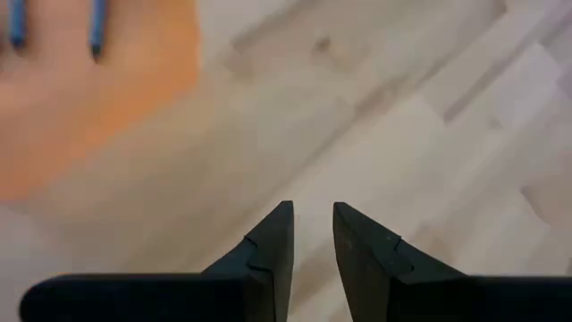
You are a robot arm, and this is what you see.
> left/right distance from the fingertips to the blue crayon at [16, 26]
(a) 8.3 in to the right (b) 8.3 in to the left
b
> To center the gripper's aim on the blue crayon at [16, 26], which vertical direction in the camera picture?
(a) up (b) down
a
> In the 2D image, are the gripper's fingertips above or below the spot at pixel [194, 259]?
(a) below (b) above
b
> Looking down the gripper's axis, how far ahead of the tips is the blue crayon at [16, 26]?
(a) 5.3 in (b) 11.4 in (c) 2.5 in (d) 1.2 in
a
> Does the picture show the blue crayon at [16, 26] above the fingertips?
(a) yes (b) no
a
